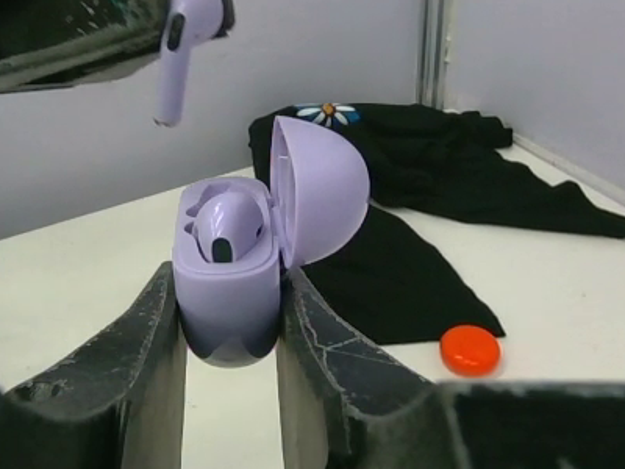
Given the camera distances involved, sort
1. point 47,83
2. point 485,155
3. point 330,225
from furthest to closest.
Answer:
point 485,155
point 47,83
point 330,225

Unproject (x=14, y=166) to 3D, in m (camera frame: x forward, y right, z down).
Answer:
(0.733, -0.377, -0.086)

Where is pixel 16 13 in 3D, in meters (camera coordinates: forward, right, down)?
(0.147, -0.076, -0.057)

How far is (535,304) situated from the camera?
1.975 feet

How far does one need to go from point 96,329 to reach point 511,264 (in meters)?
0.424

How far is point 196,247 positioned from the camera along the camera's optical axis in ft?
0.370

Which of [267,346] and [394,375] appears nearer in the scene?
[394,375]

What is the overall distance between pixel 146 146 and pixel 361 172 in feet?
2.397

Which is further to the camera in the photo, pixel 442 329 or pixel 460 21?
pixel 460 21

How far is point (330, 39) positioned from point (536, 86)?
10.82 inches

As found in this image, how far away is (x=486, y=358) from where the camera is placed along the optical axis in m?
0.528

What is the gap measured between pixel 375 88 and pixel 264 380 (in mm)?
541

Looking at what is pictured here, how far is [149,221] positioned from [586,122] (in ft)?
1.745

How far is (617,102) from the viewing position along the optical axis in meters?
0.696

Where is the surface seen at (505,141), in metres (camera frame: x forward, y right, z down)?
(0.838, 0.254, -0.124)

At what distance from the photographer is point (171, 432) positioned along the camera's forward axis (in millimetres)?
100

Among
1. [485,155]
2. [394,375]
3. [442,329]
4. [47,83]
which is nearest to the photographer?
[394,375]

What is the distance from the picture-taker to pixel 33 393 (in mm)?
70

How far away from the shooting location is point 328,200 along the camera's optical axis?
113 mm

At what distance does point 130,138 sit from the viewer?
0.785m

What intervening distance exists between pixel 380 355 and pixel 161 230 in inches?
25.72

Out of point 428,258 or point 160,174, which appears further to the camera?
point 160,174

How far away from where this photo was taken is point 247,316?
0.111 m
